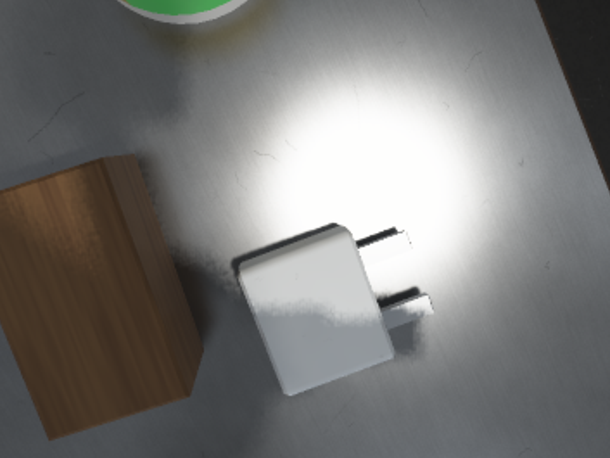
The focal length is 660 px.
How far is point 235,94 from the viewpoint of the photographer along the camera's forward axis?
8.27 inches

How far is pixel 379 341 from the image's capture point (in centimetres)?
20.5

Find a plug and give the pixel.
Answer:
(325,306)

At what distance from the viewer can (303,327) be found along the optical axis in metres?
0.203

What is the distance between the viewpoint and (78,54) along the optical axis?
0.206 metres

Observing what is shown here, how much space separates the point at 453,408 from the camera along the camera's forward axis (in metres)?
0.229

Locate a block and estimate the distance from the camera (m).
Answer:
(85, 292), 0.172 m
